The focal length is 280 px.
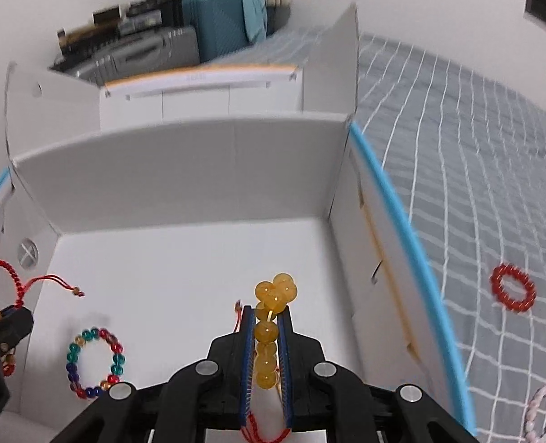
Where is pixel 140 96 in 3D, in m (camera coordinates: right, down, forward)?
(-0.214, -0.210, 0.385)

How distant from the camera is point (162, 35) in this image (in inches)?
24.87

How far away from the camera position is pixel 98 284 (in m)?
0.233

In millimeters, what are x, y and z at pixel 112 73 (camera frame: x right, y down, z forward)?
(-395, -382, 539)

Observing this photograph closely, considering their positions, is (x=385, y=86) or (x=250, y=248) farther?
(x=385, y=86)

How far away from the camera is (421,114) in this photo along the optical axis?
553mm

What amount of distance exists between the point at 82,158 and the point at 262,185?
0.172 meters

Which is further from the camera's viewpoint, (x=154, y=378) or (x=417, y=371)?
(x=154, y=378)

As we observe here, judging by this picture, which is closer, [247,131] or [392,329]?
[392,329]

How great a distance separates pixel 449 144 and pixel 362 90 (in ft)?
0.847

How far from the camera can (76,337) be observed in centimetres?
18.8

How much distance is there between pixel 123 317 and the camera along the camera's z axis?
0.698 ft

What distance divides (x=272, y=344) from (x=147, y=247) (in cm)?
20.2

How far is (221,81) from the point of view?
1.295ft

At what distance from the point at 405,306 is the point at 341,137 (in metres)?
0.145

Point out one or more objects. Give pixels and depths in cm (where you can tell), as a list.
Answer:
- red bead bracelet (512, 288)
- yellow bead bracelet (273, 295)
- pink bead bracelet (544, 413)
- box (188, 170): 23.2 cm
- grey checked cover (508, 157)
- multicoloured bead bracelet (96, 361)

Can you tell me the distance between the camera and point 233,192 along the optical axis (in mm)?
256

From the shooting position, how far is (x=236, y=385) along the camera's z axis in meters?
0.067
